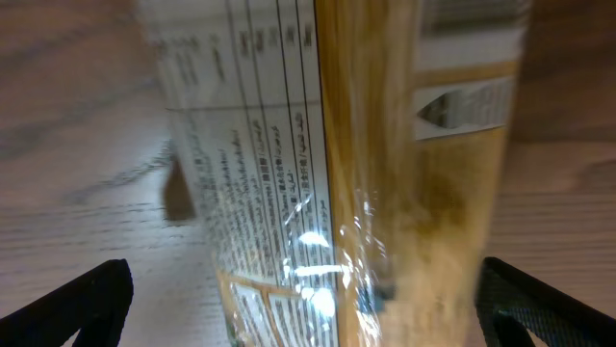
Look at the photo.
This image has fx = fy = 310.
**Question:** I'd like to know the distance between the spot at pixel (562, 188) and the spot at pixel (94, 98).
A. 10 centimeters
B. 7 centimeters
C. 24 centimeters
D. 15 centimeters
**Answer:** D.

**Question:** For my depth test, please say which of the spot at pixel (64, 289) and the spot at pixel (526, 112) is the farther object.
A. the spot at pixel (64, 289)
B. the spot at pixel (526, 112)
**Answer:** B.

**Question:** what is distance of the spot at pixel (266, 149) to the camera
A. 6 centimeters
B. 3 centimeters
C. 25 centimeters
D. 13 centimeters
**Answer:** A.

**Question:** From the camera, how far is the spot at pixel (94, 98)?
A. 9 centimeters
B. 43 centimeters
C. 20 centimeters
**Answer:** A.

